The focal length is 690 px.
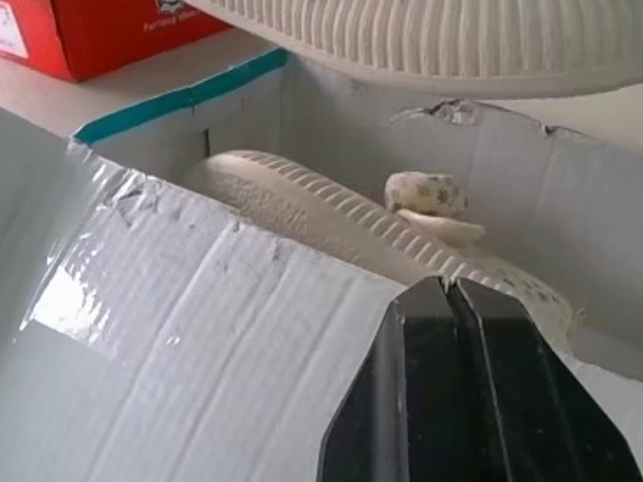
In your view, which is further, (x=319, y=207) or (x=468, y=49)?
(x=319, y=207)

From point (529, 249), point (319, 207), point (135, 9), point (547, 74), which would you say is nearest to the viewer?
point (547, 74)

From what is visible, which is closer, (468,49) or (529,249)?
(468,49)

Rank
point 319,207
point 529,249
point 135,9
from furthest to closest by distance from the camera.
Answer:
point 135,9
point 529,249
point 319,207

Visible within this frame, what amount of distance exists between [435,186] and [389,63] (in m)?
0.08

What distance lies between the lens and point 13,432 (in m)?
0.19

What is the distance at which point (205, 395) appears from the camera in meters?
0.16

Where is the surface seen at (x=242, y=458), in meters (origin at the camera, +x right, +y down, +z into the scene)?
(-0.017, 0.048, 0.155)

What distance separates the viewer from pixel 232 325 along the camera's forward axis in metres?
0.17

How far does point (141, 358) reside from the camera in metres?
0.18

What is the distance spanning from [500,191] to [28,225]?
17.0 cm

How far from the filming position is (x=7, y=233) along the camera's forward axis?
21.2 cm

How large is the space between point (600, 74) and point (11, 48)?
434 millimetres

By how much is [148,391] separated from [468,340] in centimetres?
11.8

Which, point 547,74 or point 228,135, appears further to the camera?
point 228,135

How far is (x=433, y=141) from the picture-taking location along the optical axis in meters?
0.29

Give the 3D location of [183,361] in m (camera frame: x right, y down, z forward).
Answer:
(-0.033, 0.029, 0.170)

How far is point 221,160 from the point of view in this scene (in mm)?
244

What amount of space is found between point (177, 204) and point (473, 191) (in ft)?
0.45

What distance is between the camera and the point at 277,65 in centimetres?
30.6

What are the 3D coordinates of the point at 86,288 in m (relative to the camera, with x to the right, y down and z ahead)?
(-0.062, 0.013, 0.190)

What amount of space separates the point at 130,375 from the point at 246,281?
0.04 metres

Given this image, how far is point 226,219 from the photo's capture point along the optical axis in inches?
7.09
